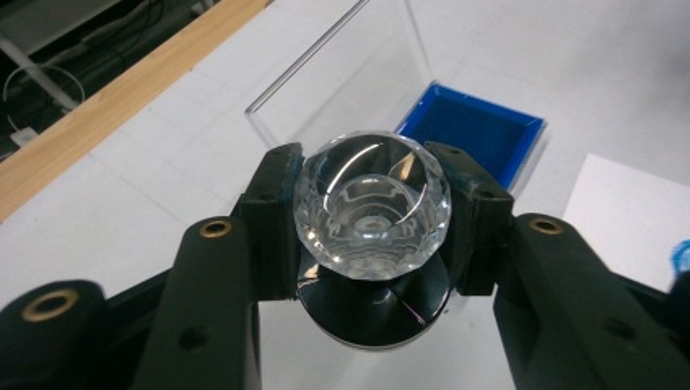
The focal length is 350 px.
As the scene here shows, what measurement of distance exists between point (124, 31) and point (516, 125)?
6.392 feet

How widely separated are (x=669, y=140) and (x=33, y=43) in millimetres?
1661

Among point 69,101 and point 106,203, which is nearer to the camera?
point 106,203

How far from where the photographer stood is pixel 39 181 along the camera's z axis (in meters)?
0.303

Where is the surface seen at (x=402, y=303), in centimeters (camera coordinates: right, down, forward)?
(1.5, 2.8, 9.0)

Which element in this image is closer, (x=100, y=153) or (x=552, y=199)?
(x=552, y=199)

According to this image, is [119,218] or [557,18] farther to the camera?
[557,18]

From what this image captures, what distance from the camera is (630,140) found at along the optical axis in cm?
23.8

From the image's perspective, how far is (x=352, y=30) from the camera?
8.43 inches

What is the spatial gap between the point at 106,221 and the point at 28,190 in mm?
100

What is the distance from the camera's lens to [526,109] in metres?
0.264

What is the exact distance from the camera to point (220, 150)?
0.282 metres

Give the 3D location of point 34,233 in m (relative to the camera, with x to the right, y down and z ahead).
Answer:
(-0.231, 0.028, 0.261)

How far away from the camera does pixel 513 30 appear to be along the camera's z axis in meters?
0.313

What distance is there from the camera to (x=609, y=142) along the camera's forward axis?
240mm

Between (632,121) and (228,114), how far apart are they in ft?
1.009

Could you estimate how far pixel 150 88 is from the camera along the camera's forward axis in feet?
1.193
